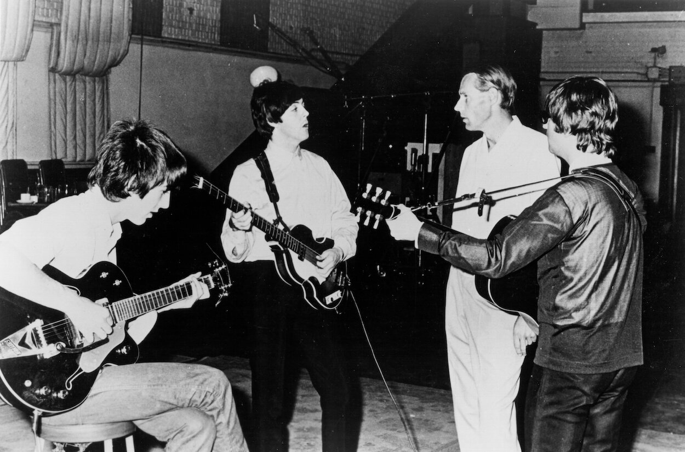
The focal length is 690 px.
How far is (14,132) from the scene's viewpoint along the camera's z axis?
7.30 metres

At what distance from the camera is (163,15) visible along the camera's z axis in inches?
351

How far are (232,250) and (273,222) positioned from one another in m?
0.24

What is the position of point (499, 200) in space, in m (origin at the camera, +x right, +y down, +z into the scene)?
(0.72, -0.12, 3.14)

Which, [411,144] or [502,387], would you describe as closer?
[502,387]

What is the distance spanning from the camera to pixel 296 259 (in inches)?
132

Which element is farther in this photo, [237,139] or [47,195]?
[237,139]

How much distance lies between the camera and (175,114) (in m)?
9.02

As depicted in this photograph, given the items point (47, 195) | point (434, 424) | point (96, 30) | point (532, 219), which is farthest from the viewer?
point (96, 30)

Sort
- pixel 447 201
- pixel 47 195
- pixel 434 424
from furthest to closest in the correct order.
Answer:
pixel 47 195 > pixel 434 424 > pixel 447 201

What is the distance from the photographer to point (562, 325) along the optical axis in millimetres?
2393

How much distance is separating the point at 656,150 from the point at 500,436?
31.3 ft

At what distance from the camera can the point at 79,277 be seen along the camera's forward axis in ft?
8.33

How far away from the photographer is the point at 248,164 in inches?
133

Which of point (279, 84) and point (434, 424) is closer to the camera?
point (279, 84)

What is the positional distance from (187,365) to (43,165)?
5181 millimetres

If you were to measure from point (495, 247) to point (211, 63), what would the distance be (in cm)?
786

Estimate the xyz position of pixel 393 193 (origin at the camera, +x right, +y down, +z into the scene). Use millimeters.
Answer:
(708, -454, 9469)

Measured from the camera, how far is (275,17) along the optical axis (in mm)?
10523

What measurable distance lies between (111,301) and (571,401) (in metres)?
1.72

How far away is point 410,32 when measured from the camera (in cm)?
952

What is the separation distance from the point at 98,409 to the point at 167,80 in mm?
7106

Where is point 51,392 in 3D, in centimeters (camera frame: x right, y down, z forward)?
(-101, 58, 237)
